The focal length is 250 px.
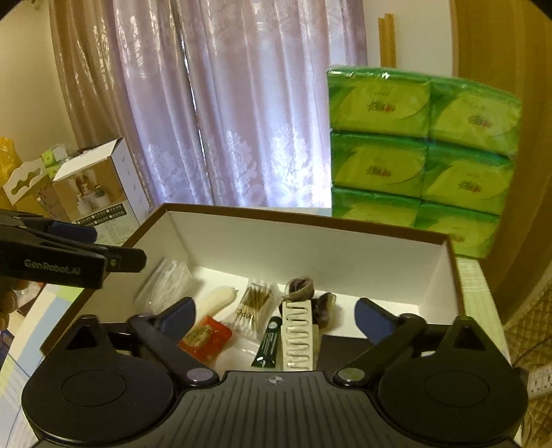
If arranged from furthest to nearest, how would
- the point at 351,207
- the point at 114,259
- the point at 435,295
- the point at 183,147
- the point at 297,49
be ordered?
the point at 183,147, the point at 297,49, the point at 351,207, the point at 435,295, the point at 114,259

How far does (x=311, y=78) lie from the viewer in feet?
3.251

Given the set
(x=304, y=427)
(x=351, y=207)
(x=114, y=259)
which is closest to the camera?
(x=304, y=427)

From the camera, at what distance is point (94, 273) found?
124mm

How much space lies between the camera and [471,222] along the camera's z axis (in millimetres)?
288

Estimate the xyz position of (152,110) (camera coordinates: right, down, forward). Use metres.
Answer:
(-0.670, -0.698, 1.169)

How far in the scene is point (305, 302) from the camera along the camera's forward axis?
0.236 meters

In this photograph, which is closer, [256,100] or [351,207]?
[351,207]

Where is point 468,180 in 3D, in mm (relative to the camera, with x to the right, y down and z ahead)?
(251, -76, 261)

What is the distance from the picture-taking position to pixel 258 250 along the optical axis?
12.32 inches

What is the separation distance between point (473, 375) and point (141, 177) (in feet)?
5.420

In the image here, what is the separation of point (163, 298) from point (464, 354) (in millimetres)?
318

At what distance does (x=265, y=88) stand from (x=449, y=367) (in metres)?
1.268

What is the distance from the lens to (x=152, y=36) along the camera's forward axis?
2.903ft

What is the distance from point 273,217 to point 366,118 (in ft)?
0.567

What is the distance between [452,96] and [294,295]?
0.300 metres

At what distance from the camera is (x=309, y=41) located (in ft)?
2.869

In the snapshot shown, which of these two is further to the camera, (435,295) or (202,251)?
(202,251)

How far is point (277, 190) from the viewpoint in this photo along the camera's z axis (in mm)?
1434

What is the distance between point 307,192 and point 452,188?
1120mm

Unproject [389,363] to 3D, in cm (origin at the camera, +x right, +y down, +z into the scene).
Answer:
(3.3, 3.6, 6.2)

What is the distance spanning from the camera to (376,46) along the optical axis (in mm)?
662

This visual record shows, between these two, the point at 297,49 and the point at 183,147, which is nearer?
the point at 297,49
